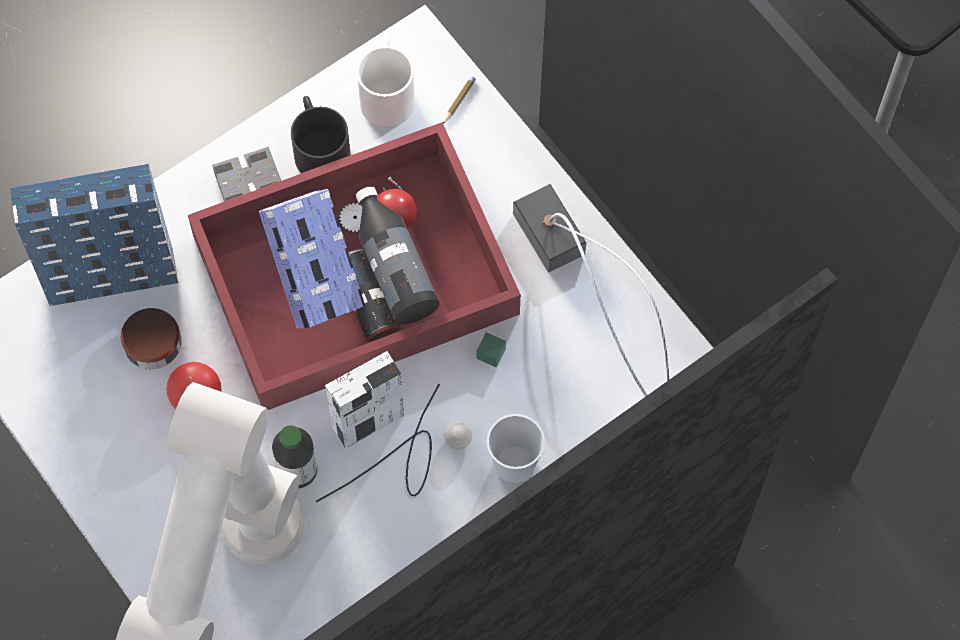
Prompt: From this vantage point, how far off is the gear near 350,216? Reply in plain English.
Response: About 11.6 feet from the camera.

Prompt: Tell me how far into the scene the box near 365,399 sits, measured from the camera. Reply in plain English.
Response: It's 10.7 feet away.

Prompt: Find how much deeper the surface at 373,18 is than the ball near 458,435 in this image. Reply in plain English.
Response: Close to 3.7 feet.

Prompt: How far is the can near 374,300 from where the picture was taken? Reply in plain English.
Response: Roughly 11.2 feet from the viewpoint.

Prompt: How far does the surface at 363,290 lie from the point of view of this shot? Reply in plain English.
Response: Depth: 11.2 feet.

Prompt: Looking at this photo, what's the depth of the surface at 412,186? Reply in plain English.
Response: Around 11.6 feet.

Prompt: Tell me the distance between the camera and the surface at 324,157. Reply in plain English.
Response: Roughly 11.4 feet from the viewpoint.

